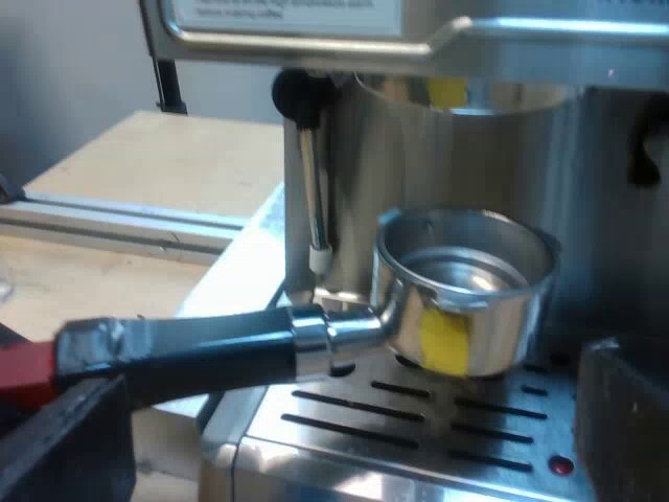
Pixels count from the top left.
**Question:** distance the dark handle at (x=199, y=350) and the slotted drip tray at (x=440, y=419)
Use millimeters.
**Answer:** 142 mm

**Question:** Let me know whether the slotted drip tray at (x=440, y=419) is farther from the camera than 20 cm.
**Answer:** yes

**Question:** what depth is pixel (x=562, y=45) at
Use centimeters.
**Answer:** 17.2 cm

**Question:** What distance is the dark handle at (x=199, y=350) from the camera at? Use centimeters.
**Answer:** 19.9 cm

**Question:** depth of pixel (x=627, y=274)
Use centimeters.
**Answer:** 32.4 cm

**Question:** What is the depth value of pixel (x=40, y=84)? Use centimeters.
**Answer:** 136.0 cm

